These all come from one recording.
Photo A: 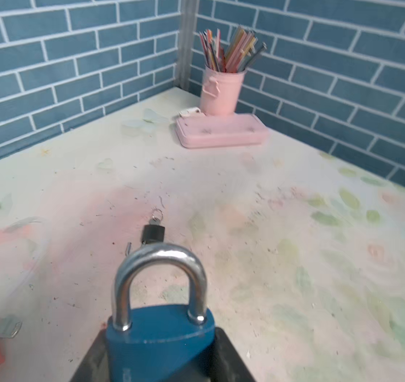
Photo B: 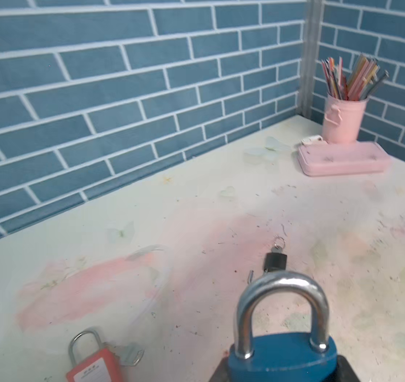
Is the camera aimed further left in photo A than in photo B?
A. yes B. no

B.

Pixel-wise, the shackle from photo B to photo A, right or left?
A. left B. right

A.

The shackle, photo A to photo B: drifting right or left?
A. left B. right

B.

